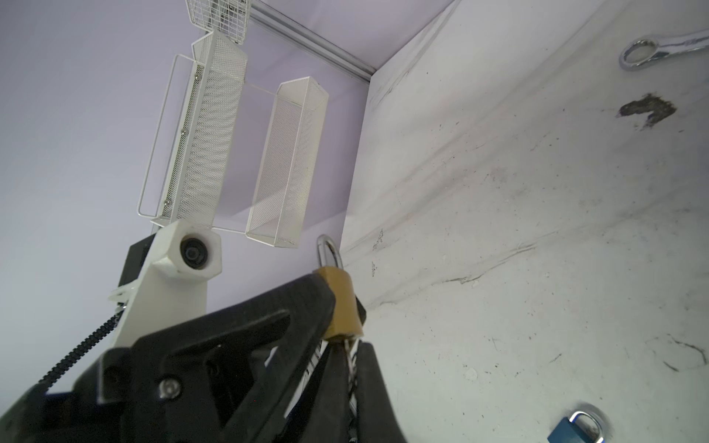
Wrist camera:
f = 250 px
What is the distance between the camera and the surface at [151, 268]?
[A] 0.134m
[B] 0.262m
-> [A]
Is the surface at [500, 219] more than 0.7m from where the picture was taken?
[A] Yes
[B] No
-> [B]
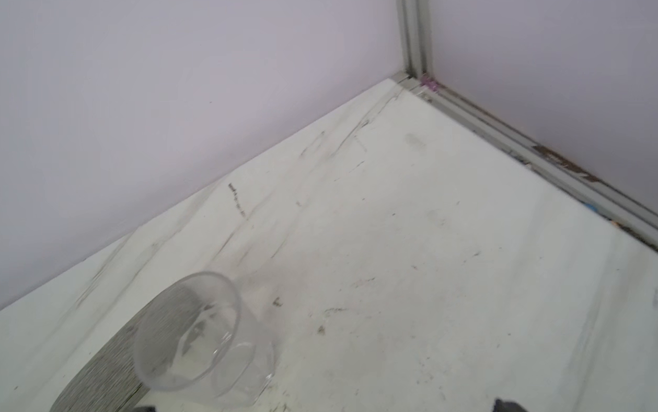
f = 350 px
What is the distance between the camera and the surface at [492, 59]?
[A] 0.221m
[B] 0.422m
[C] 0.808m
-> [B]
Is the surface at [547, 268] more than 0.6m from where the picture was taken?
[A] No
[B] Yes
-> [A]
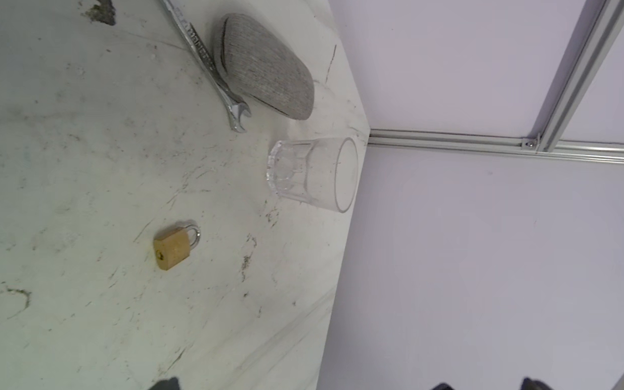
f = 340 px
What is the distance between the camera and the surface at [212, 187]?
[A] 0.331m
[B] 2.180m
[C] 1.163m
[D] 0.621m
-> [A]
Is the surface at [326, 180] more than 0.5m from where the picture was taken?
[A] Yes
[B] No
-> [B]
